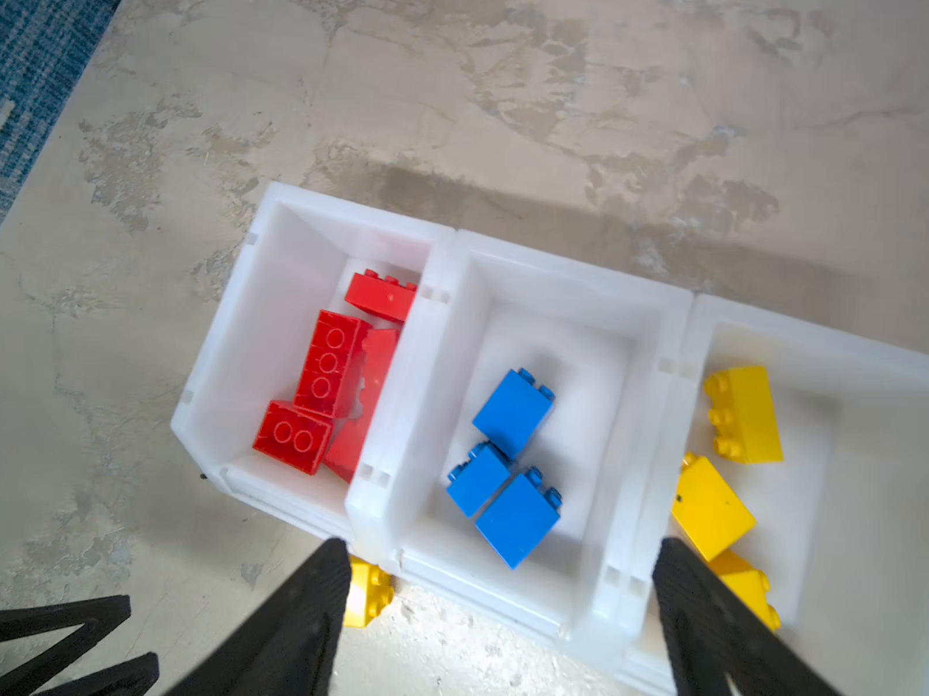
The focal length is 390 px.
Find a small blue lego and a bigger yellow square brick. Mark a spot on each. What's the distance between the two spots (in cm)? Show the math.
Small blue lego: at (514, 412), depth ≈ 22.7 cm
Bigger yellow square brick: at (715, 520), depth ≈ 20.2 cm
Difference across the image ≈ 11.4 cm
Depth difference = 22.7 − 20.2 = 2.5 cm
Distance = √(difference across the image² + depth difference²) = √(11.4² + 2.5²) = 11.7 cm
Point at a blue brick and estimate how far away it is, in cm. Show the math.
Location: (479, 477)
Edge pixels: (455, 501), (500, 453)
Size in the image = √((500 − 455)² + (501 − 453)²) = 66 px
Actual size ≈ 3.4 cm
Distance from the camera = focal length × actual size ÷ size in the image = 390 × 3.4 ÷ 66 = 20.1 cm
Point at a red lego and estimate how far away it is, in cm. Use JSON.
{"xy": [294, 436], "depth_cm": 26.1}
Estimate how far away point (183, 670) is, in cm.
26.6
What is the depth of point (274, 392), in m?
0.266
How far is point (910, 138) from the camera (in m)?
0.258
